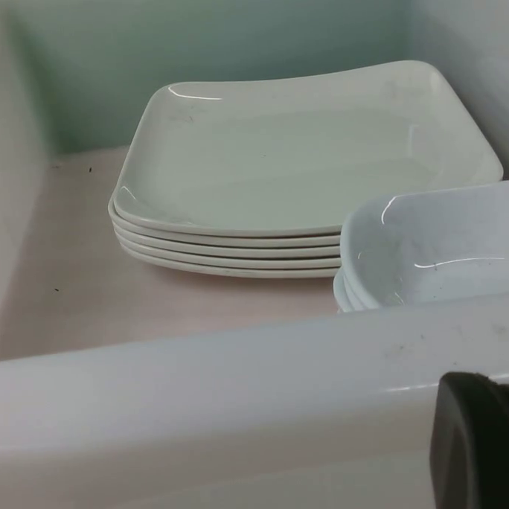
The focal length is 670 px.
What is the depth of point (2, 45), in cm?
53.0
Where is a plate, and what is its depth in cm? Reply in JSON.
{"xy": [260, 156], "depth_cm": 49.7}
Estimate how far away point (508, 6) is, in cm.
43.5
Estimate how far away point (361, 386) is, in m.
0.139
